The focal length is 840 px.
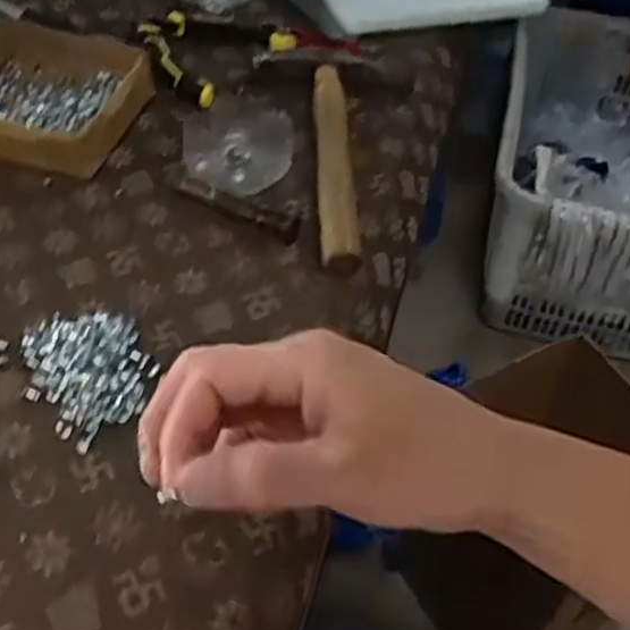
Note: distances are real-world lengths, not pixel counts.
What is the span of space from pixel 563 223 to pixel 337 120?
0.721 meters

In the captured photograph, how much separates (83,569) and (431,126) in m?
0.453

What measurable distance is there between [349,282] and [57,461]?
207mm

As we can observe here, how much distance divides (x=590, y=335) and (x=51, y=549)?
47.49 inches

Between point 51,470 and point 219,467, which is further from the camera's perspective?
point 51,470

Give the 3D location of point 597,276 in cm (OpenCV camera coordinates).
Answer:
(44.2, -6.1, 132.4)

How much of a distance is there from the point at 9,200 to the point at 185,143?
12.5cm

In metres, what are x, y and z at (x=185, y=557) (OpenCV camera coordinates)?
(-0.061, 0.114, 0.399)

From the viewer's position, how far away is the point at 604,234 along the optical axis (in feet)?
4.120

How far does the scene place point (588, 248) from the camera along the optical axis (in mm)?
1278

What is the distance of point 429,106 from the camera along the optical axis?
680 mm

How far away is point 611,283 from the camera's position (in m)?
1.330

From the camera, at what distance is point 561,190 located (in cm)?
153.4

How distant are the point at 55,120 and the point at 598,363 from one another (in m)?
0.712

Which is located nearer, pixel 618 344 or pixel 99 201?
pixel 99 201

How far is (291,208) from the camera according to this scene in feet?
1.855

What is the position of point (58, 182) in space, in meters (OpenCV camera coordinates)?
(-0.176, -0.091, 0.567)

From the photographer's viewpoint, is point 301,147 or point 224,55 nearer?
point 301,147

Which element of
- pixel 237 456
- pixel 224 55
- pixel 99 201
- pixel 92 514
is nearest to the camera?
pixel 237 456

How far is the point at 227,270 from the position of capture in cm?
52.3

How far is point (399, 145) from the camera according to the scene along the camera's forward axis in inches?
24.61

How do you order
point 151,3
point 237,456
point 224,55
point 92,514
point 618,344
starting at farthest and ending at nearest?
point 618,344 → point 151,3 → point 224,55 → point 92,514 → point 237,456

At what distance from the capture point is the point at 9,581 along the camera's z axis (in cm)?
38.9
